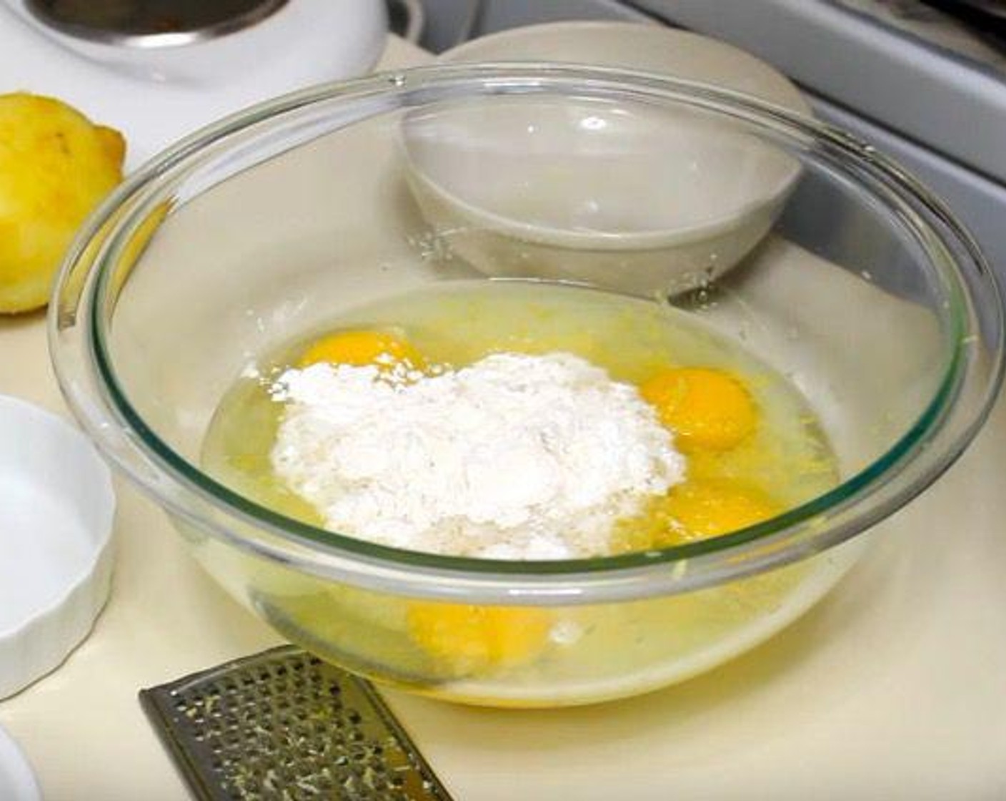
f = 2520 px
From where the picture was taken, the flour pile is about 62.8 cm away.
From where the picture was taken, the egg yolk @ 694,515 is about 62.5 cm away.
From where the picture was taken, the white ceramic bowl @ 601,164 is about 73.8 cm away.
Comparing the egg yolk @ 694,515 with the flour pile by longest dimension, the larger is the flour pile.
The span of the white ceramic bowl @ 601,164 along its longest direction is 11.3 cm.
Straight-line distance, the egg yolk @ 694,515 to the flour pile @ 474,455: 5.7 cm.
